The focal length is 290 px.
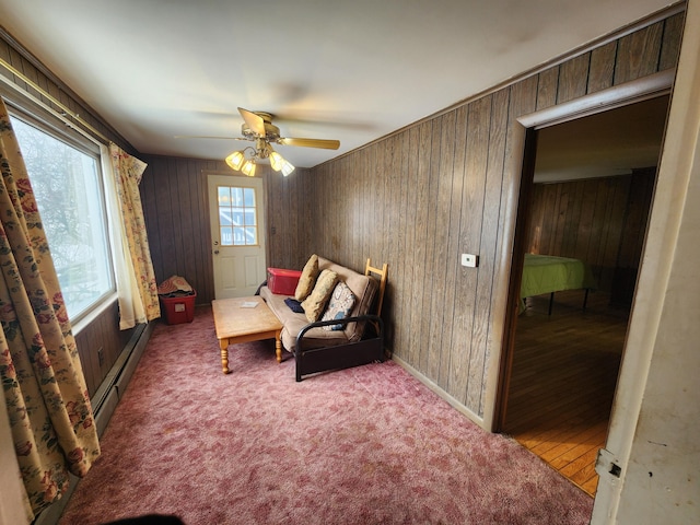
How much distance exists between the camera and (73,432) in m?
1.31

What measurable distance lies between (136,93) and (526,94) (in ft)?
8.01

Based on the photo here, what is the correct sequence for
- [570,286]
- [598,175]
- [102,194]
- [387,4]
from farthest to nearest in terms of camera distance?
[598,175] > [570,286] > [102,194] > [387,4]

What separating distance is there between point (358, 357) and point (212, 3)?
2.56 meters

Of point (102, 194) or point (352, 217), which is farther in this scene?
point (352, 217)

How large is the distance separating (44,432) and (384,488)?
62.2 inches

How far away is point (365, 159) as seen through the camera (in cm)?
317

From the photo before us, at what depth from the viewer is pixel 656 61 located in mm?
1187

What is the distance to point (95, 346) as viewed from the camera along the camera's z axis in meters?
2.15

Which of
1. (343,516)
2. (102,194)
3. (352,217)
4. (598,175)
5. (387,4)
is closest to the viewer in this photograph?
(387,4)

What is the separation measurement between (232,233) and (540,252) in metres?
6.14

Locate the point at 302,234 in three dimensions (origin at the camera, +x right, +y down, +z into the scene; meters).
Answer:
(-0.79, -0.46, 4.89)

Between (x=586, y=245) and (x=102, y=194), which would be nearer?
(x=102, y=194)

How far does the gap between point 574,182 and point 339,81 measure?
19.5ft

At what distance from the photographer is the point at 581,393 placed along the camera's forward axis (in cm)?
241

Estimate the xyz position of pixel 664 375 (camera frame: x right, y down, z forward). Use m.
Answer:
(0.39, 0.14, 0.36)

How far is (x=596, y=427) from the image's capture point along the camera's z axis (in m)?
2.02

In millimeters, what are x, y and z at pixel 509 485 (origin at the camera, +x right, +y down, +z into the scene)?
(862, 1206, 1597)

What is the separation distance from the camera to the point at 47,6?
116 centimetres

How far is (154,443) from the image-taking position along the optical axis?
1.84m

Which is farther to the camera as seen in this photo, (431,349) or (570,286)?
(570,286)

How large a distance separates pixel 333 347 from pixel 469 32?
233 cm

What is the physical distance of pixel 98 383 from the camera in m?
2.16
